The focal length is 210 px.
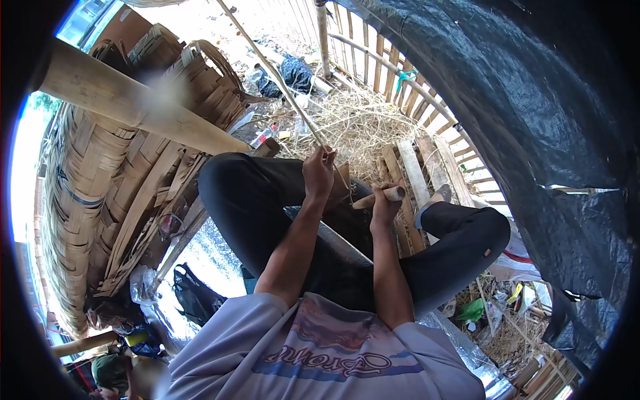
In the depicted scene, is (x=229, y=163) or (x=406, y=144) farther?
(x=406, y=144)

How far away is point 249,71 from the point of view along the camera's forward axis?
4.221 ft

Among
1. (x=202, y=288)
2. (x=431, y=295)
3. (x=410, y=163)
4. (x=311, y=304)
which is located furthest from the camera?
(x=410, y=163)

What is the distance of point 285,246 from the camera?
0.349m

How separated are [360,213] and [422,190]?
0.988ft

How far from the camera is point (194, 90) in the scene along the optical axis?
44.3 cm

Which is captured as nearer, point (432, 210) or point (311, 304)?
point (311, 304)

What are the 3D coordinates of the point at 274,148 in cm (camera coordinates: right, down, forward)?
(-17.4, -15.7, 64.7)

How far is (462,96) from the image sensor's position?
1.398 ft

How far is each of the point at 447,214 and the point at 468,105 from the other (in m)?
0.334

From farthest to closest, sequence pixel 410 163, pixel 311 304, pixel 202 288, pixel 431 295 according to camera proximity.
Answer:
pixel 410 163 → pixel 202 288 → pixel 431 295 → pixel 311 304

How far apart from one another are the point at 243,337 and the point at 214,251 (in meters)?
0.543

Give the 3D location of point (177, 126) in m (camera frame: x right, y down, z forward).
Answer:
(-0.329, -0.154, 0.342)

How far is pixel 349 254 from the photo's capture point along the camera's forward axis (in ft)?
1.930

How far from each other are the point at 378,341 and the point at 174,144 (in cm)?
68.4

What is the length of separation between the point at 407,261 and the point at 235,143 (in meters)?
0.594

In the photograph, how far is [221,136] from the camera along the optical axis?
0.509 metres

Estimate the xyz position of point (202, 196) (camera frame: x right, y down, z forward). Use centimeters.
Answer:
(-20.6, 0.0, 29.4)

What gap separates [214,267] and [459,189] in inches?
43.38

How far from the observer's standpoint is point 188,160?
0.532m

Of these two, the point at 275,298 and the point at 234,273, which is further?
the point at 234,273

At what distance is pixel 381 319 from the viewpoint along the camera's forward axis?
370 mm

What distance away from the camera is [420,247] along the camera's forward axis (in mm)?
796
